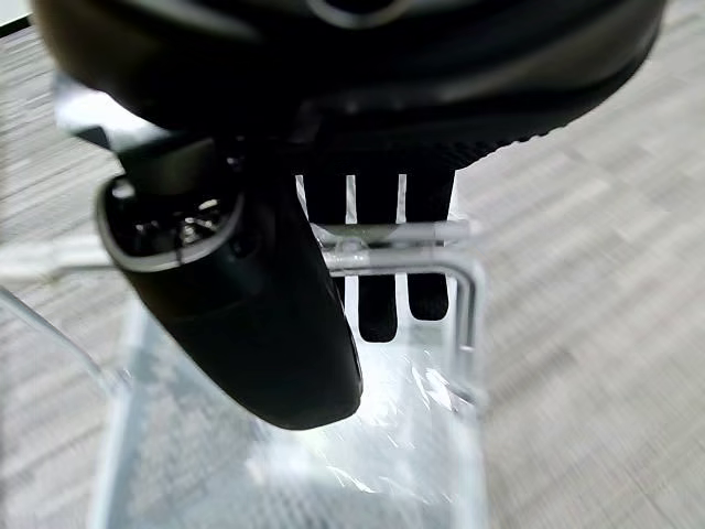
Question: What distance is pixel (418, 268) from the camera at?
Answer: 10.7 cm from the camera.

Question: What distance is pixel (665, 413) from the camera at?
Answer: 52.5 cm from the camera.

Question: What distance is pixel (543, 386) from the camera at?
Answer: 57.4 cm from the camera.

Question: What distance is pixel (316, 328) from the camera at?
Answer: 7.6 cm from the camera.

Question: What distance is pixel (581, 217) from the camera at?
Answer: 75.3 cm from the camera.

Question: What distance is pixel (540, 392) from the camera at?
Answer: 57.0 cm from the camera.

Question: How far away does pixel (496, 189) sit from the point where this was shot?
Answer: I'd estimate 83.5 cm.

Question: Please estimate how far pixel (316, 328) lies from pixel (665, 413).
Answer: Roughly 71.1 cm.

